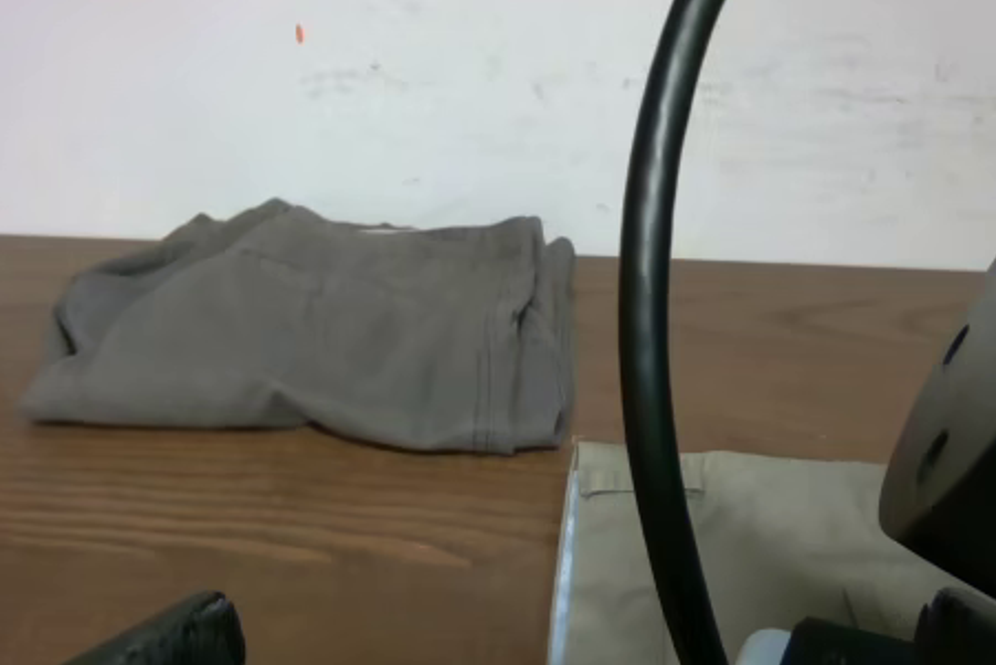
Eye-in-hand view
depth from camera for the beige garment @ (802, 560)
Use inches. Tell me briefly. 13.0 inches or so.
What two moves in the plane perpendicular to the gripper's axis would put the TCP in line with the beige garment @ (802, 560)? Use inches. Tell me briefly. Move the gripper 4.0 inches right and 5.9 inches down.
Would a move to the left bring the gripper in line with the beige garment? No.
